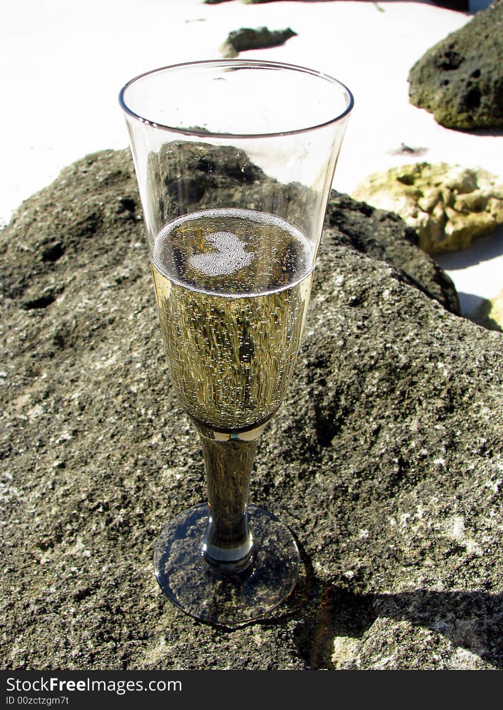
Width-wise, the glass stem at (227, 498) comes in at 0.6 in.
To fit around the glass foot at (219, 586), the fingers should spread 2.2 in.
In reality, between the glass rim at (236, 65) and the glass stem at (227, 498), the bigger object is the glass rim.
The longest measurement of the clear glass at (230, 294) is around 7.4 in.
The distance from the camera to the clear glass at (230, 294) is 13.6 in.
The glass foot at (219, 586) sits 16.9 in from the camera.
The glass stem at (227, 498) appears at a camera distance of 16.6 in.
